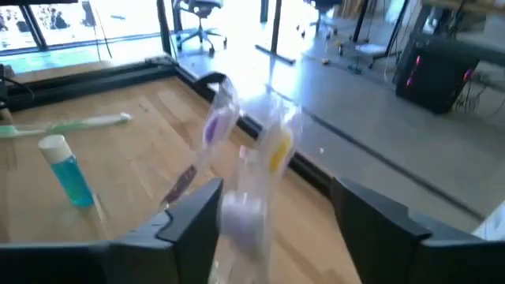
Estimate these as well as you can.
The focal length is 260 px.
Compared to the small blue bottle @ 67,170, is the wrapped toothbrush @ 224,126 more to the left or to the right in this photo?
Right
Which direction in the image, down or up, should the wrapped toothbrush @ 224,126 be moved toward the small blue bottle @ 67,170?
Down
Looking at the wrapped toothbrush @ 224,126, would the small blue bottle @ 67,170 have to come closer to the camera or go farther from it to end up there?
Closer
